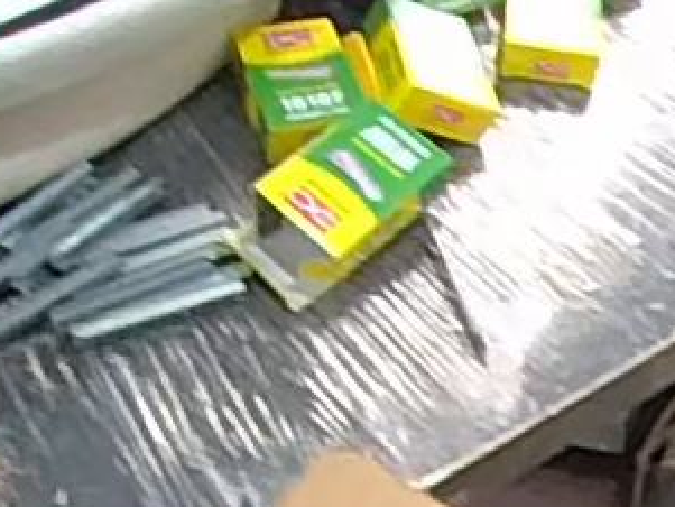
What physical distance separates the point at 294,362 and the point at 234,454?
0.07 m

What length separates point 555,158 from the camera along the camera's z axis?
947 mm

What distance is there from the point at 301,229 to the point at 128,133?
0.17 meters

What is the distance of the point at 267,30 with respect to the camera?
0.97 metres

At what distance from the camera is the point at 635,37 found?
3.480 feet

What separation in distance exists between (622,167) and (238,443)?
36.1 cm

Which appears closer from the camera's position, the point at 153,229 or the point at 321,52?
the point at 153,229

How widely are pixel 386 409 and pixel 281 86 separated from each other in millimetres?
268

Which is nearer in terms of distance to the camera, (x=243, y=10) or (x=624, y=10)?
(x=243, y=10)

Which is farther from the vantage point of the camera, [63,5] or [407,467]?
[63,5]

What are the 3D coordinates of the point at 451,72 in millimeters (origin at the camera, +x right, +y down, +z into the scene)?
(84, -133, 965)

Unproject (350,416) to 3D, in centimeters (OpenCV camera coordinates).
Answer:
(0.8, 9.5, 78.4)

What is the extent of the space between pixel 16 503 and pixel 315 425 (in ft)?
0.55

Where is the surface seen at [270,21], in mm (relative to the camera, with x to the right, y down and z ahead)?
(-51, -174, 985)

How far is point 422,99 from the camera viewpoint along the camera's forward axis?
91.7cm

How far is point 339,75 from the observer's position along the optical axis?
95.1cm

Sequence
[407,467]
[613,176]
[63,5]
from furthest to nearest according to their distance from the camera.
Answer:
[613,176]
[63,5]
[407,467]

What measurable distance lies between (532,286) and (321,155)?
16.3 cm

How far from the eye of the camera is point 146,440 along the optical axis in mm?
766

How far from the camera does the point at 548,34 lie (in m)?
1.06

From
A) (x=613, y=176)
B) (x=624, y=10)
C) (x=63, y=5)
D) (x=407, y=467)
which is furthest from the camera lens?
(x=624, y=10)

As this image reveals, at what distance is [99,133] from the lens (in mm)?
916

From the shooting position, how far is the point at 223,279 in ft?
2.76
